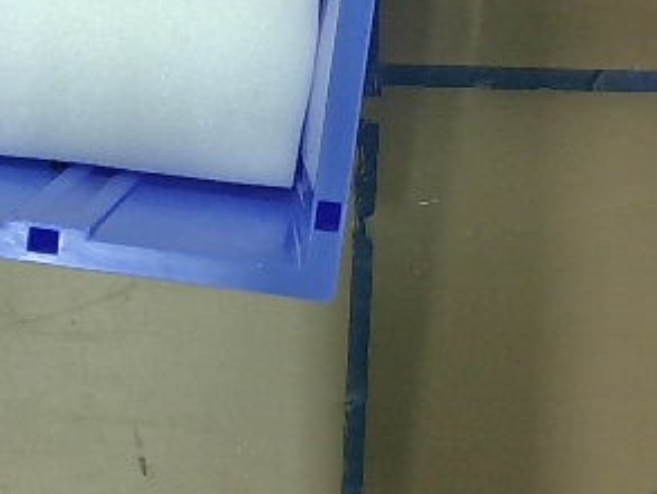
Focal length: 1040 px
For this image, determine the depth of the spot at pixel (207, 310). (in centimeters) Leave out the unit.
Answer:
49.9
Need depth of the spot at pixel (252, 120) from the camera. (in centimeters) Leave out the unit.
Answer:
44.9
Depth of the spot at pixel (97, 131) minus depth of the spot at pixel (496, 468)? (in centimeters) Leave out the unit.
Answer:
-7.4
